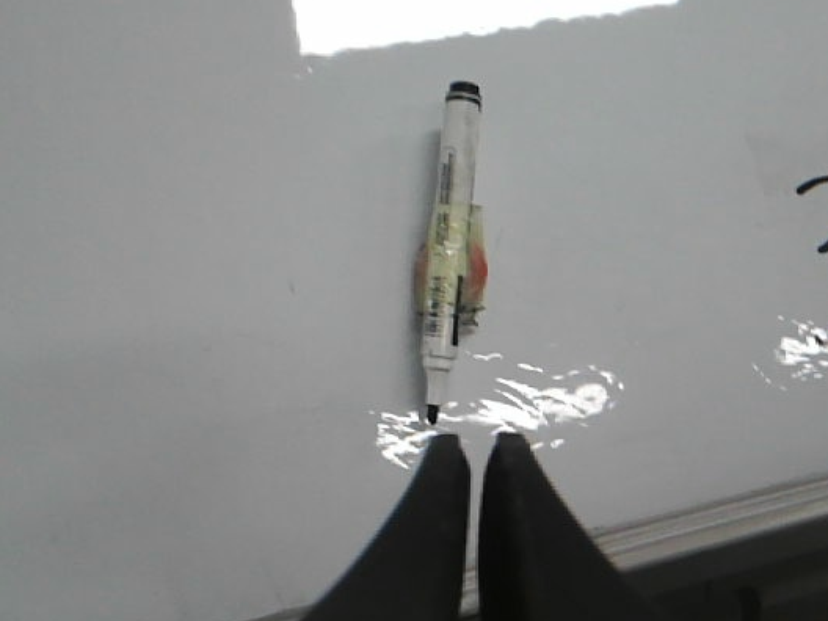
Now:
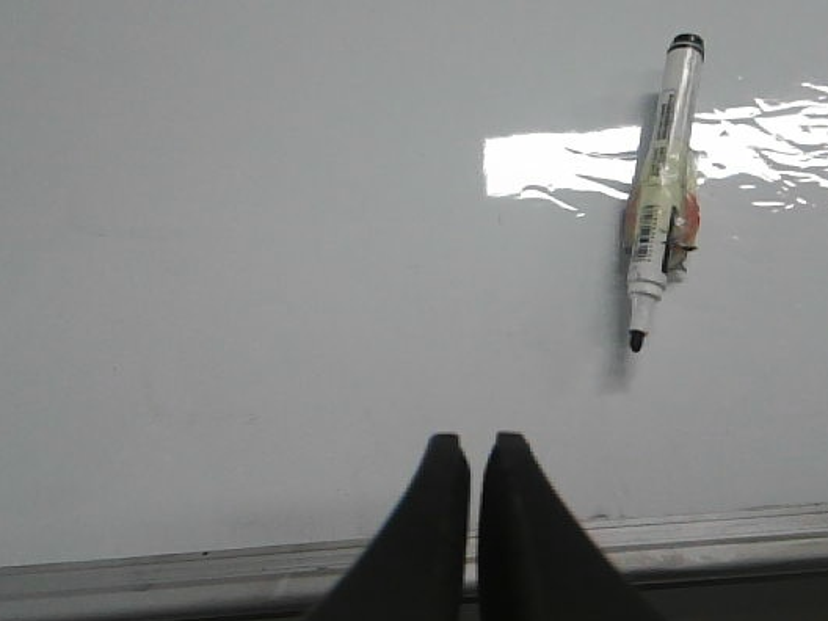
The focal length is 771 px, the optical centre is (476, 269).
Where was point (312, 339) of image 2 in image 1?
[102, 446]
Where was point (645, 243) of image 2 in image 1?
[434, 318]
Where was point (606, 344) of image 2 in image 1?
[406, 411]
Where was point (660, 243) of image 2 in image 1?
[449, 317]
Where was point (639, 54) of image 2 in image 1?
[419, 84]
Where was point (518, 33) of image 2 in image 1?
[288, 67]
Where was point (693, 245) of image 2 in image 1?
[481, 304]
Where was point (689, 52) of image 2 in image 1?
[465, 105]
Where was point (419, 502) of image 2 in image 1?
on the gripper
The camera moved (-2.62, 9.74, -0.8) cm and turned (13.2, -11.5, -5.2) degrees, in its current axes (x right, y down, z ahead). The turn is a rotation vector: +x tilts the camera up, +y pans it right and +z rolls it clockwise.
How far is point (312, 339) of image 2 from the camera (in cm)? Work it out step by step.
Same point in image 1: (102, 446)
Lens distortion: small
Corrected for the turn = (102, 446) rotated by (-13.2, 11.5, 5.2) degrees = (236, 596)
Disparity in y = 596 − 339 = 257 px
Pixels from centre = 596 − 269 = 327 px
Depth = (focal length × move down − pixels from centre × move ahead) / disparity = (771 × 9.74 − 327 × (-0.8)) / 257 = (7509.54 − (-261.6)) / 257 = 7771.14 / 257 = 30.2 cm
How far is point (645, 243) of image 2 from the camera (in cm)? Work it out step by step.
Same point in image 1: (434, 318)
Lens distortion: small
Corrected for the turn = (434, 318) rotated by (-13.2, 11.5, 5.2) degrees = (579, 507)
Disparity in y = 507 − 243 = 264 px
Pixels from centre = 507 − 269 = 238 px
Depth = (focal length × move down − pixels from centre × move ahead) / disparity = (771 × 9.74 − 238 × (-0.8)) / 264 = (7509.54 − (-190.4)) / 264 = 7699.94 / 264 = 29.2 cm
